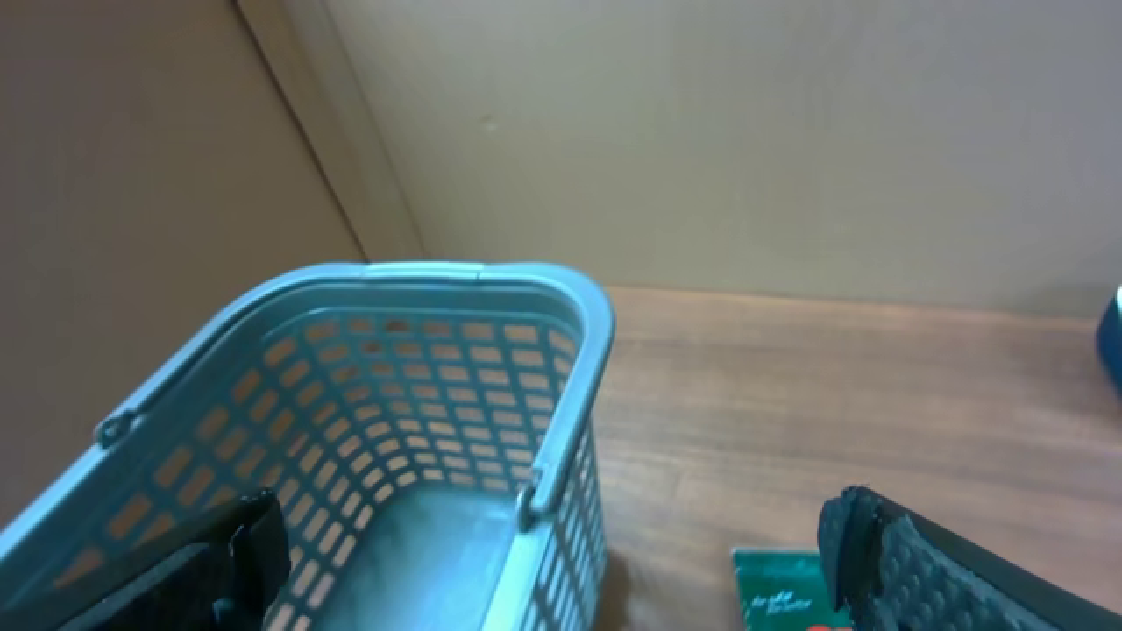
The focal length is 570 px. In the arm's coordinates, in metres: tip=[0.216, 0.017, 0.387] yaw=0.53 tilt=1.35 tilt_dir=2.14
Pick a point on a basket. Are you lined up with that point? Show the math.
Basket: pixel (421, 288)
Going straight down, the gripper lands: below the picture
Error right in the picture: about -0.124 m
Error up in the picture: about 0.265 m
Picture right, in the arm's axes = (cos(yaw), sin(yaw)) = (cos(0.53), sin(0.53)) = (0.863, 0.506)
Picture up, in the arm's axes = (-sin(yaw), cos(yaw)) = (-0.506, 0.863)
Move = error right * picture right + error up * picture up = -0.124 * (0.863, 0.506) + 0.265 * (-0.506, 0.863) = (-0.241, 0.166) m
Target = tip + move = (0.216, 0.017) + (-0.241, 0.166) = (-0.025, 0.183) m
Distance to move = sqrt((-0.241)^2 + 0.166^2) = 0.293 m
Lined up (within 0.02 m)? 0.293 >= 0.02, so no
